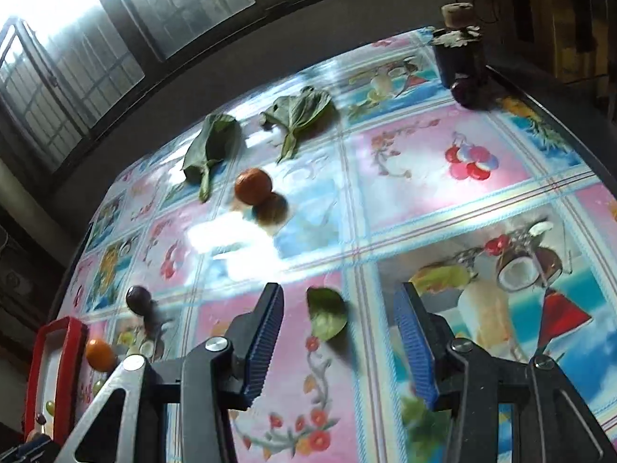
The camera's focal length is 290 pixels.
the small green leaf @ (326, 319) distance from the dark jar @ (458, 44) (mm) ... 273
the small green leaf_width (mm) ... 24
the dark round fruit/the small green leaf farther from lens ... dark round fruit
